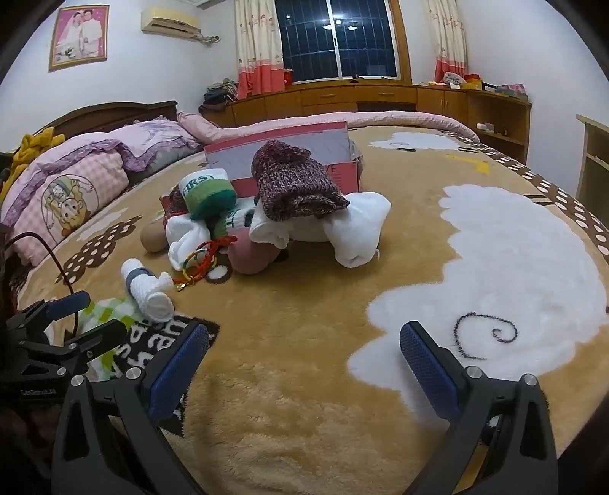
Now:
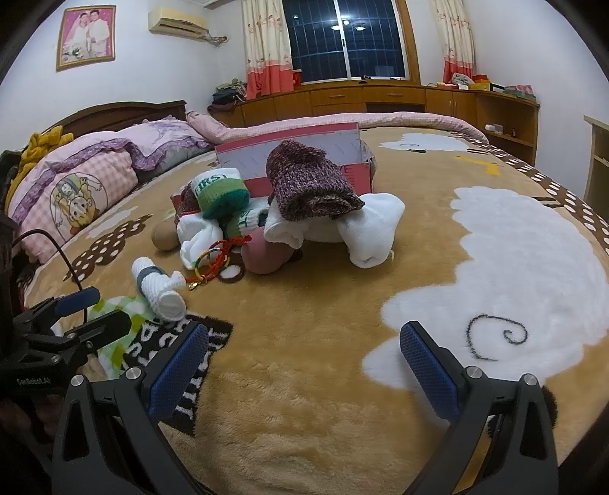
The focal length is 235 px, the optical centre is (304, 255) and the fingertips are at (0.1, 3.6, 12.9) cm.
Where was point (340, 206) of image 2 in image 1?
[324, 205]
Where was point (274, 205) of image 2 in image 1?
[259, 205]
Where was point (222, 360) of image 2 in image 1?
[209, 361]
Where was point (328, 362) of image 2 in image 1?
[313, 362]
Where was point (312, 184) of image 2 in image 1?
[296, 183]
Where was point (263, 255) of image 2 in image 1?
[249, 255]
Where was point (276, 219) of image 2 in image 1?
[261, 219]
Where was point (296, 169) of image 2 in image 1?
[280, 169]
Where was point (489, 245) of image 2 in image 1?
[477, 243]
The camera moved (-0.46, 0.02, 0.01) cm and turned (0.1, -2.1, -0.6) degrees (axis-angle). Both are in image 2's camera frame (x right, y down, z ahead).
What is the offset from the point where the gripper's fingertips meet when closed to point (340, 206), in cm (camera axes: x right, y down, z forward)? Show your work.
In image 1: (324, 205)
Lens distortion: small
With the camera's turn undone = (324, 205) rotated by (-0.1, 2.1, 0.6) degrees = (333, 205)
Shift in x = 333 − 340 = -7 px, too small to triangulate
Depth ≈ 15.2 cm
Right of the camera = (x − centre x) × depth / focal length = (340 − 304) × 15.2 / 235 = 2.3 cm
Down from the camera = (y − centre y) × depth / focal length = (206 − 255) × 15.2 / 235 = -3.2 cm
Offset = (right, down, depth) − fingertips = (2.3, -3.2, 15.2) − (0.1, 3.6, 12.9) = (2.2, -6.8, 2.3) cm
Would closing now pinch that exact spot? no
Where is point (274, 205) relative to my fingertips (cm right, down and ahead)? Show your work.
In image 1: (259, 205)
Lens distortion: small
With the camera's turn undone = (259, 205) rotated by (-0.1, 2.1, 0.6) degrees = (268, 205)
Shift in x = 268 − 274 = -6 px, too small to triangulate
Depth ≈ 18.0 cm
Right of the camera = (x − centre x) × depth / focal length = (274 − 304) × 18.0 / 235 = -2.3 cm
Down from the camera = (y − centre y) × depth / focal length = (205 − 255) × 18.0 / 235 = -3.8 cm
Offset = (right, down, depth) − fingertips = (-2.3, -3.8, 18.0) − (0.1, 3.6, 12.9) = (-2.4, -7.4, 5.1) cm
Would closing now pinch that exact spot? no
